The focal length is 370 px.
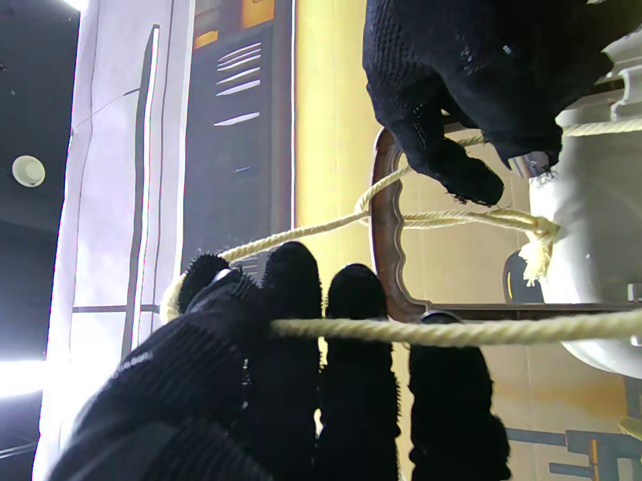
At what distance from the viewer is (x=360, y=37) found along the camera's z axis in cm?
53.0

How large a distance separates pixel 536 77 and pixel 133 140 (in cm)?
66.0

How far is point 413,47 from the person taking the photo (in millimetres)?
133

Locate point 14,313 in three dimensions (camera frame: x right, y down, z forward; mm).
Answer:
(-1434, 340, 1513)

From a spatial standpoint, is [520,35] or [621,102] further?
[621,102]

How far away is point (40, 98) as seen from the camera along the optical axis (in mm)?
1700

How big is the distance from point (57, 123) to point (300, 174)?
6.217ft

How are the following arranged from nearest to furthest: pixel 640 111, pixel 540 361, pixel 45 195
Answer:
pixel 640 111
pixel 540 361
pixel 45 195

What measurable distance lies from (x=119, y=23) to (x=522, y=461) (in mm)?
946

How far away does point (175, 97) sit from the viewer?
0.611 meters

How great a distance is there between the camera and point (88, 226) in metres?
0.637

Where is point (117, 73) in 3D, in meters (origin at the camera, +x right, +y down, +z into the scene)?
(-0.397, -0.326, 0.680)

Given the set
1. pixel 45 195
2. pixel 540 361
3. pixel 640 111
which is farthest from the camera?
pixel 45 195

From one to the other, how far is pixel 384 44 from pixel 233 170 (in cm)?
43.7

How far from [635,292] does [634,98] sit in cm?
9.0

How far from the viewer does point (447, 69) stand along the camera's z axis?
12.7 centimetres

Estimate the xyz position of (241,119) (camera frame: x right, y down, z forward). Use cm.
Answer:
(-12.4, -18.5, 55.9)

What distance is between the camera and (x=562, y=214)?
205 millimetres

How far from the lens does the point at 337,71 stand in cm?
52.6

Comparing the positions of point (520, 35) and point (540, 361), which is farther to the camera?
point (540, 361)

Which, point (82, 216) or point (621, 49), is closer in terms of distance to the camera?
point (621, 49)

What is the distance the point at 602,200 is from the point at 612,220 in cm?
1.1

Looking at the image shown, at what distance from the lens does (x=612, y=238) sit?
0.627ft
